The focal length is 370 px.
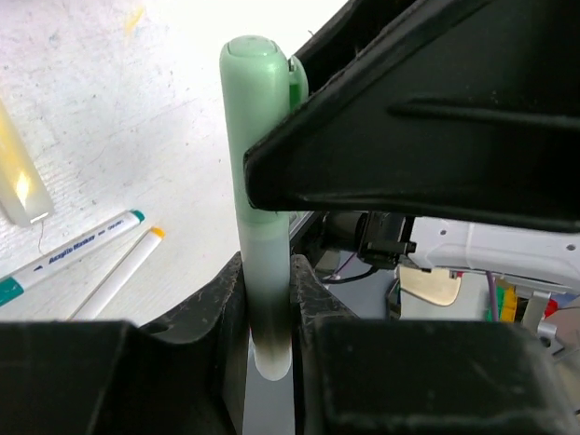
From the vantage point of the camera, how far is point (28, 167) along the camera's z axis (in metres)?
0.207

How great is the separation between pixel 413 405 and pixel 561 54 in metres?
0.075

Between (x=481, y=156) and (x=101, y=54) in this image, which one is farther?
(x=101, y=54)

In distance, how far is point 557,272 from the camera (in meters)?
0.364

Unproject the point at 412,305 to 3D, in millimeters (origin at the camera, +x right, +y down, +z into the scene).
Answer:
(640, 462, 1908)

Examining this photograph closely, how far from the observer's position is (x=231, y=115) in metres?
0.075

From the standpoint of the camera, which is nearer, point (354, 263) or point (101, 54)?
point (101, 54)

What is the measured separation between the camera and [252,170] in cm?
7.7

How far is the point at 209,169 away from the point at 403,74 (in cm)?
29.2

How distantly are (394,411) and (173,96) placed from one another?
1.021 feet

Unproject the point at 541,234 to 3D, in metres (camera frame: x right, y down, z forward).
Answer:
(0.255, 0.017, 0.370)

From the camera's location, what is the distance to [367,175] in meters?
0.081

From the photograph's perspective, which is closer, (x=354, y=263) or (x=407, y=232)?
(x=407, y=232)

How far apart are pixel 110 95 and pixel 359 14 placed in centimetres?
22.0

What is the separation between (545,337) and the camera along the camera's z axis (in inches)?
33.12

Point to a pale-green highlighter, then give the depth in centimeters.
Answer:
(255, 101), 7.2 centimeters

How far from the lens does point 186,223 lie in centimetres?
32.9

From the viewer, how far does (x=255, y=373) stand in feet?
0.339
